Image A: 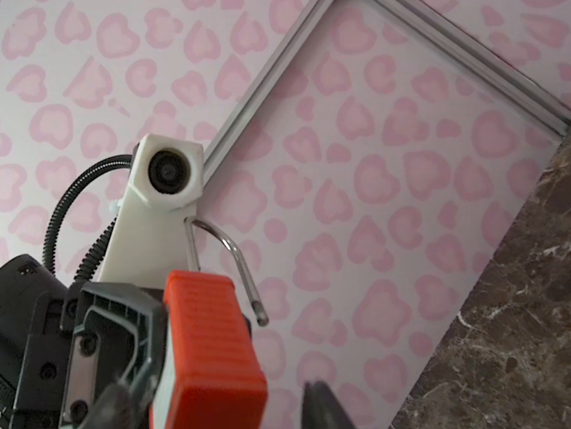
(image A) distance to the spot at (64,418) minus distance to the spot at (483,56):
-54 centimeters
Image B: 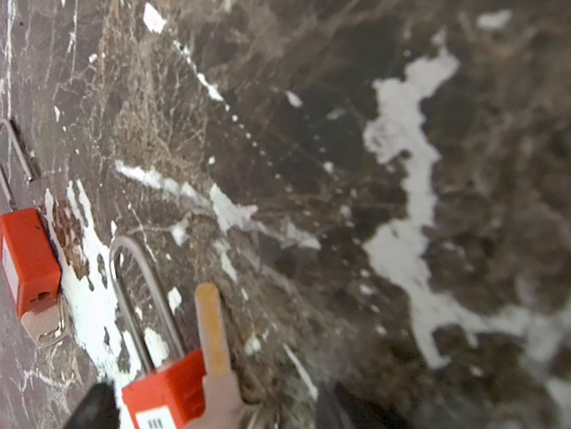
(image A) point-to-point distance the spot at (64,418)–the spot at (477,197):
69 centimeters
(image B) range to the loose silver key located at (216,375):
12 centimeters
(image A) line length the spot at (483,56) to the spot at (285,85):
30 centimeters
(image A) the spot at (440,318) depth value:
73 centimeters
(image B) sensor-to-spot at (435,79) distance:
7 centimeters
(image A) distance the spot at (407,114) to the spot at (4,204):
65 centimeters
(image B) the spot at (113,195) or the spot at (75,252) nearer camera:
the spot at (113,195)
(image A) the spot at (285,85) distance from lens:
70 centimeters
